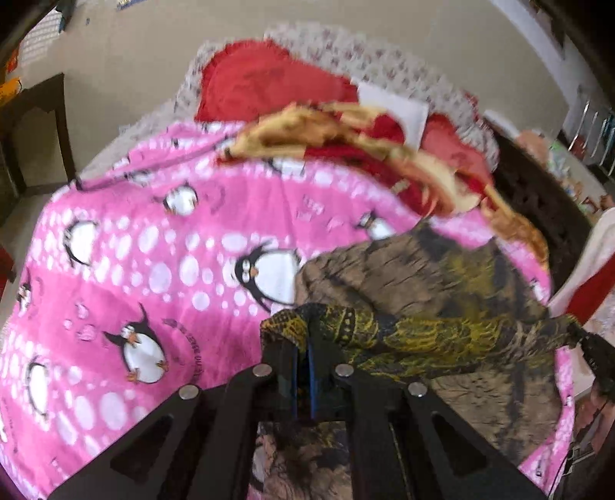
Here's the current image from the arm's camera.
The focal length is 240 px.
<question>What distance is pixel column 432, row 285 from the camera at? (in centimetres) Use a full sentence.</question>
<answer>Relative to the camera, pixel column 432, row 285 sits at a depth of 18.3 cm.</answer>
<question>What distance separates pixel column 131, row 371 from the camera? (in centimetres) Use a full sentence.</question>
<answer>Along the camera's viewing axis, pixel column 131, row 371 is 11.2 cm out.</answer>
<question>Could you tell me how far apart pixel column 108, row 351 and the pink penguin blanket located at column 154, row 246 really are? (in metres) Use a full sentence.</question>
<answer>Measured point to point, pixel column 108, row 351 and the pink penguin blanket located at column 154, row 246 are 0.087 m apart.</answer>
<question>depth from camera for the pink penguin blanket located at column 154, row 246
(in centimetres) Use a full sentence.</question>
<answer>The depth of the pink penguin blanket located at column 154, row 246 is 15.8 cm.</answer>
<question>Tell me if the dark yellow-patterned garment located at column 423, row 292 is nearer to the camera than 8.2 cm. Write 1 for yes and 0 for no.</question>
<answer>0</answer>
